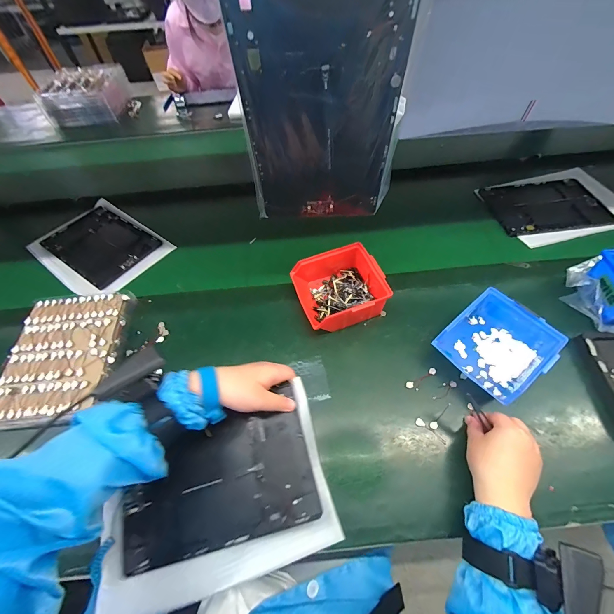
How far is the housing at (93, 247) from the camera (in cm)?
63.3
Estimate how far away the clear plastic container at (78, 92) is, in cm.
97.1
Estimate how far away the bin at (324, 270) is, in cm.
50.0
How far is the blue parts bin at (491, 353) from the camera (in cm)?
42.9
